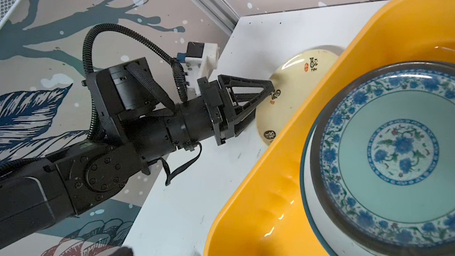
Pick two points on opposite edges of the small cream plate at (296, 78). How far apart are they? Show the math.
Real size ≈ 14.1 cm
Edges: (257, 126), (319, 49)
Size in pixels = √((319 − 257)² + (126 − 49)²) = 99 px
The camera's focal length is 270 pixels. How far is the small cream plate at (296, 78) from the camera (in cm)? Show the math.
Distance = focal length × real size ÷ size in pixels = 270 × 14.1 ÷ 99 = 38.5 cm
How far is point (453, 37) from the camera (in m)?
0.257
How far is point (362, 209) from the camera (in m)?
0.219
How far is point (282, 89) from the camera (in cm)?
41.4
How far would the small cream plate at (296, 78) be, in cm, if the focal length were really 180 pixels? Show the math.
Distance = focal length × real size ÷ size in pixels = 180 × 14.1 ÷ 99 = 25.6 cm
